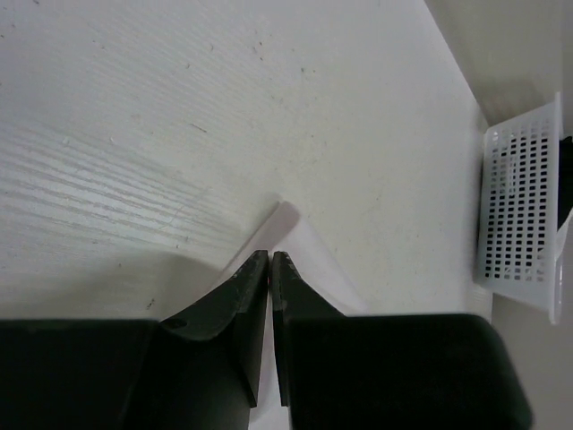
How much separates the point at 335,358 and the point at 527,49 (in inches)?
24.11

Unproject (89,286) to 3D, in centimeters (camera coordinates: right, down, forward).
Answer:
(-7.5, 2.6, 13.6)

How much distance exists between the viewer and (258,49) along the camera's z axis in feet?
0.661

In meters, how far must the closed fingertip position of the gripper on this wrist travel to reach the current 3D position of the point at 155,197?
0.058

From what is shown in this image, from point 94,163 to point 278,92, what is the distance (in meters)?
0.121

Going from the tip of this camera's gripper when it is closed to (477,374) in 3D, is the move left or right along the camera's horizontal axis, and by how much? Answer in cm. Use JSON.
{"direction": "right", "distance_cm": 2.2}

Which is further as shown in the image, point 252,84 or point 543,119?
point 543,119

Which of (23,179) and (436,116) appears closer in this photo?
(23,179)

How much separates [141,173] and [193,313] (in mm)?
90

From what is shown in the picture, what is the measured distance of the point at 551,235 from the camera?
18.87 inches

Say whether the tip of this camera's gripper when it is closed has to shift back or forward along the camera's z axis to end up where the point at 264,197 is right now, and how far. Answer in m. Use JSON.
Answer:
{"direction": "forward", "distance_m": 0.057}

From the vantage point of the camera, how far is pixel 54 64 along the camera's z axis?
126 millimetres

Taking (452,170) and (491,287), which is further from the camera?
(491,287)

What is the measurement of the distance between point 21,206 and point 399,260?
31.3cm

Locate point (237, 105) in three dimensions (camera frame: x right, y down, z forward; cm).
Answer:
(-2.3, -6.3, 19.0)

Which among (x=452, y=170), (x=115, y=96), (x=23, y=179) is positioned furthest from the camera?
(x=452, y=170)

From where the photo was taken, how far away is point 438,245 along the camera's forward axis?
1.419 ft

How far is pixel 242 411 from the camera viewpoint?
0.244 feet

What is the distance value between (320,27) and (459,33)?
32.8 cm

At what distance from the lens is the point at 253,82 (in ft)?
0.654

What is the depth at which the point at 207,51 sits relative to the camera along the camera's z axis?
6.90 inches

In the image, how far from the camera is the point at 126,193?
0.480ft

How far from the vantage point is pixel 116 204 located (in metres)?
0.143

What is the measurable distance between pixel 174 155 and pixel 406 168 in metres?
0.268

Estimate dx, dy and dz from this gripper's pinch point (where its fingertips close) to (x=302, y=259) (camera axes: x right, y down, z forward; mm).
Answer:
(20, 9, 83)

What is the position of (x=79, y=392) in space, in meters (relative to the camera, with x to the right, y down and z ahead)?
(-0.017, 0.015, 0.030)

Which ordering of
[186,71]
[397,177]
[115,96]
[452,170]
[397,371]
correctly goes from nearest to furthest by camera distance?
[397,371] < [115,96] < [186,71] < [397,177] < [452,170]
